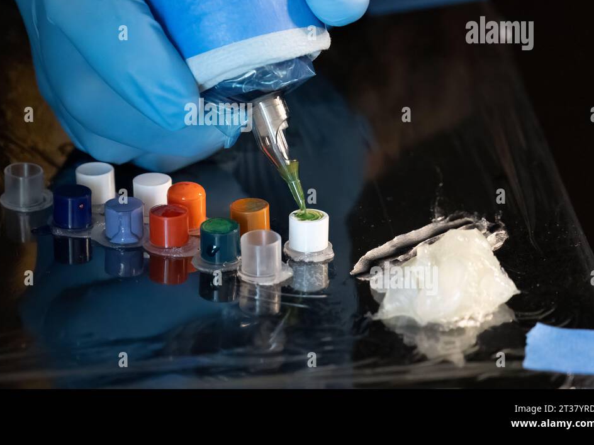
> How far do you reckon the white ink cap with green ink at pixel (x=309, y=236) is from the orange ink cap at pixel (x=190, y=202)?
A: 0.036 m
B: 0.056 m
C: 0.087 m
A
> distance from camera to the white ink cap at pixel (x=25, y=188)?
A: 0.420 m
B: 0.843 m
A
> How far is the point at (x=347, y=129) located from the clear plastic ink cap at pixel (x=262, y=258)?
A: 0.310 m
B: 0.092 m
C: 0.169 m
B
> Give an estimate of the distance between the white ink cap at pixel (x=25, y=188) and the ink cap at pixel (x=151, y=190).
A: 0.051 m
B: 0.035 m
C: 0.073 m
B
